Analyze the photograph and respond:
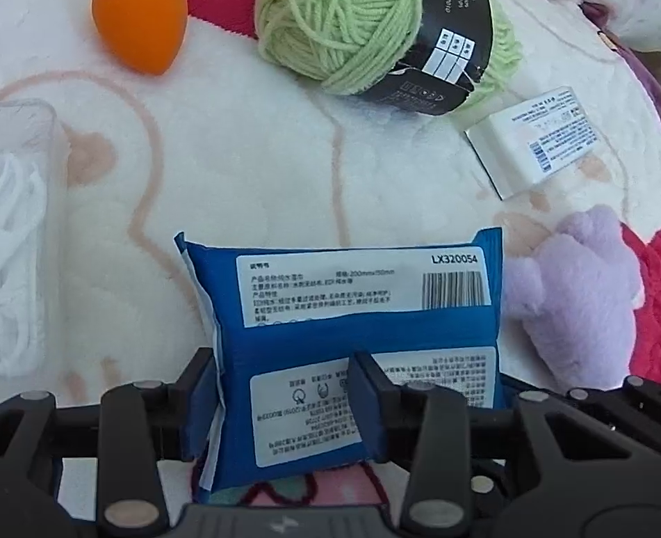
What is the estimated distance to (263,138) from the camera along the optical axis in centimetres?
20.2

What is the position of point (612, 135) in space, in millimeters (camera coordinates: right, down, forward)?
(197, -88, 312)

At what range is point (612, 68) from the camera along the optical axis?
34.6 centimetres

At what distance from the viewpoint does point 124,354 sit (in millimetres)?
159

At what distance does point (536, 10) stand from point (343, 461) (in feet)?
1.105

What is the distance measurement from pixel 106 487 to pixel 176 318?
10.8 cm

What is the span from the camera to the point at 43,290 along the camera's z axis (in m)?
0.133

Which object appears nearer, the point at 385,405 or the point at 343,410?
the point at 385,405

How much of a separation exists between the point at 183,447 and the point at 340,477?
0.089 metres

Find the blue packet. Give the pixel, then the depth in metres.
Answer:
(361, 328), 0.160 metres

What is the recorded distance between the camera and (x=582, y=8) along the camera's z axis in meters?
0.371

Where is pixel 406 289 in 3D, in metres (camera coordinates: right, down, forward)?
(0.025, 0.007, 0.168)

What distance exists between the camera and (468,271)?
182 mm

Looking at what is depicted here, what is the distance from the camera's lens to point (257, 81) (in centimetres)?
20.9

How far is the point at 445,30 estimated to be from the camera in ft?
0.610

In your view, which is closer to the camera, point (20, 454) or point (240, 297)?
point (20, 454)

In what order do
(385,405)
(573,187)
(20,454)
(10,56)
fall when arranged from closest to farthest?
1. (20,454)
2. (385,405)
3. (10,56)
4. (573,187)

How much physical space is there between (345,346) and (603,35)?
15.07 inches
